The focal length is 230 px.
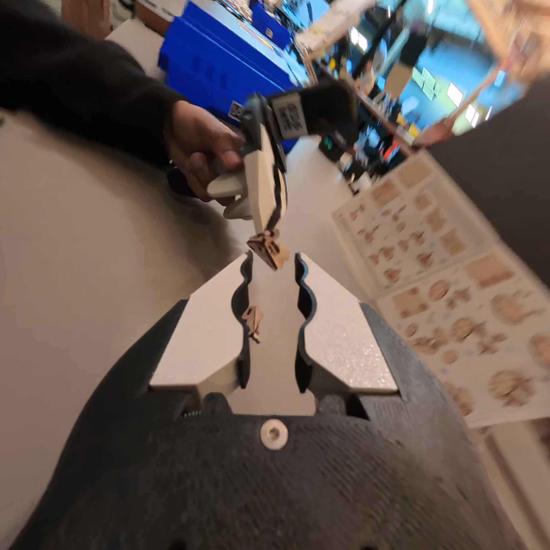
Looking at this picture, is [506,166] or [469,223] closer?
[469,223]

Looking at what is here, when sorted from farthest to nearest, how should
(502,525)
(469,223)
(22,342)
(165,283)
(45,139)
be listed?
(469,223) → (45,139) → (165,283) → (22,342) → (502,525)

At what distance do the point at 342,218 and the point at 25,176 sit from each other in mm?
402

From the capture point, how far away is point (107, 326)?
0.162 m

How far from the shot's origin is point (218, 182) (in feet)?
0.655

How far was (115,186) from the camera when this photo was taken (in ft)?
0.771

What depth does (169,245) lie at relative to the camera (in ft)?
0.748

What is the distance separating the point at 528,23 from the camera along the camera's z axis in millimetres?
4105

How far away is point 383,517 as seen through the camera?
0.039 m

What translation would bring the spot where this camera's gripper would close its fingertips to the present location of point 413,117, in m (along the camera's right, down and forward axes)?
(2.925, -3.304, 4.711)

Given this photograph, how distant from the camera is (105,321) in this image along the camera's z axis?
0.534 feet

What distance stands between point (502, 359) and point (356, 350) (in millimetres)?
307

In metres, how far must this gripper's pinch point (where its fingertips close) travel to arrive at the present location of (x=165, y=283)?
0.111

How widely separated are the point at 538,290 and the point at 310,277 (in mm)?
320

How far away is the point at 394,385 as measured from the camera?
6.4 centimetres

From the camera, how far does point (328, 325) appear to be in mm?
82

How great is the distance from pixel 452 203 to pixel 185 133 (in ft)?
1.160

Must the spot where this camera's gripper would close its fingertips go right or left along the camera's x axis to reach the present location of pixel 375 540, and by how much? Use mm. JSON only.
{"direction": "right", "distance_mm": 16}

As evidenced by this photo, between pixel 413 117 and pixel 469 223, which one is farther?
pixel 413 117

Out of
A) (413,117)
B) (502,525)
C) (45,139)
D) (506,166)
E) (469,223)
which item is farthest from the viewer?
(413,117)

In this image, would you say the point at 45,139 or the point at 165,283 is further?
the point at 45,139

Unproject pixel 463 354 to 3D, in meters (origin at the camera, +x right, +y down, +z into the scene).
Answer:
(0.230, 0.098, 0.282)

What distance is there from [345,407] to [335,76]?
15.182 feet

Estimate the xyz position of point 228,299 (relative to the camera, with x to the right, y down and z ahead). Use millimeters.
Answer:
(-19, 10, 94)

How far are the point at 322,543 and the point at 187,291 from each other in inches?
7.66

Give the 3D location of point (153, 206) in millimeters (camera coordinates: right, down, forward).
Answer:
(-129, -72, 246)

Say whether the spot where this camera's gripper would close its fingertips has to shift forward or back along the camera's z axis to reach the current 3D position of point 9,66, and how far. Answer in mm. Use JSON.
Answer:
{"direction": "forward", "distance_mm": 64}
